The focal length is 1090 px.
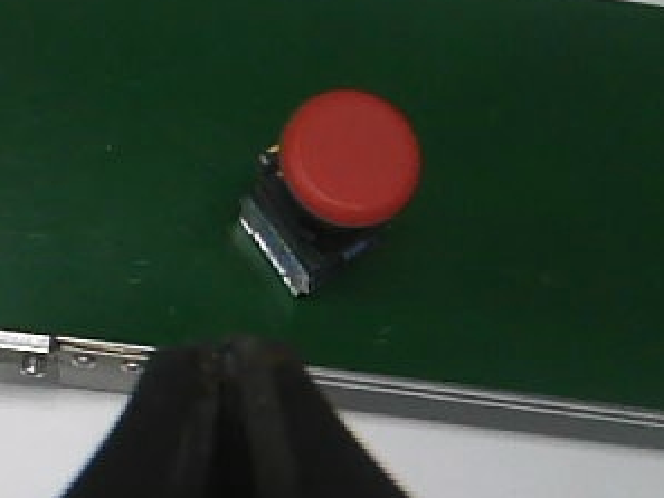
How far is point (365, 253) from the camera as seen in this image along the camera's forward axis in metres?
0.363

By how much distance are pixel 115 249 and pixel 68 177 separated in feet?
0.094

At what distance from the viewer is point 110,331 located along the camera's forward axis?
0.338 m

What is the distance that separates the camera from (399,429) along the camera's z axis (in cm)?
42.2

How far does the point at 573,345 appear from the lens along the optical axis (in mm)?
369

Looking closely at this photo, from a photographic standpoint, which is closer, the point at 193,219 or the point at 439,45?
the point at 193,219

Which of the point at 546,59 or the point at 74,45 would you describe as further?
the point at 546,59

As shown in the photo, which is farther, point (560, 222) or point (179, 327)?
point (560, 222)

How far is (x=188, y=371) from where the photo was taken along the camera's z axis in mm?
112

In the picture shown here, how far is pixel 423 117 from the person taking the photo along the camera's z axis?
0.382 meters

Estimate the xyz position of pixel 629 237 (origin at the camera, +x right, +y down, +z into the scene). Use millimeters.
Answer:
(99, -4, 384)

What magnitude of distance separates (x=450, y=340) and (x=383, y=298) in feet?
0.082

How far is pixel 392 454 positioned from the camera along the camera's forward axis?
0.419 metres

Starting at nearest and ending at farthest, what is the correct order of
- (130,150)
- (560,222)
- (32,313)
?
(32,313) → (130,150) → (560,222)

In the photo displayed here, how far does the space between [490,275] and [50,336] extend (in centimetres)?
14.4

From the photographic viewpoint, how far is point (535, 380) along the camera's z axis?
14.28 inches

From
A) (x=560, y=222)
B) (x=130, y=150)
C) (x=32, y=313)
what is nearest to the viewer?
(x=32, y=313)

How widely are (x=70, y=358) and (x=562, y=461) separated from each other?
0.194m

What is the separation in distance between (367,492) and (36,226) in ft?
0.903

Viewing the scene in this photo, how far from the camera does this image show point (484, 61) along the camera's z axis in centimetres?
39.2

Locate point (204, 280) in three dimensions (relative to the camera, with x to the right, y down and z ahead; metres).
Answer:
(-0.041, 0.010, 0.350)

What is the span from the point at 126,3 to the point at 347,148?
0.380 feet

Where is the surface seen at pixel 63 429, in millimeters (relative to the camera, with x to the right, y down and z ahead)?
(-97, 66, 395)
